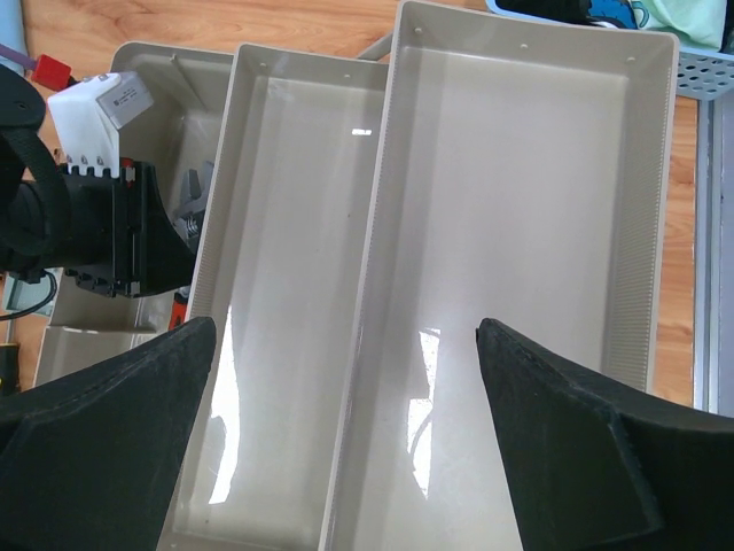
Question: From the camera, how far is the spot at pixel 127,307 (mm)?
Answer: around 466 mm

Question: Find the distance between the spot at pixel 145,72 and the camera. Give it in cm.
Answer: around 43.2 cm

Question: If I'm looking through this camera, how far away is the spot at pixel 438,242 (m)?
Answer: around 0.289 m

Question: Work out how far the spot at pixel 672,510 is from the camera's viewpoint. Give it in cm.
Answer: around 6.0 cm

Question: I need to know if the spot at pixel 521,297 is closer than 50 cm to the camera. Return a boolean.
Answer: true

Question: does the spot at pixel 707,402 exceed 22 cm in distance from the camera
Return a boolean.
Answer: true

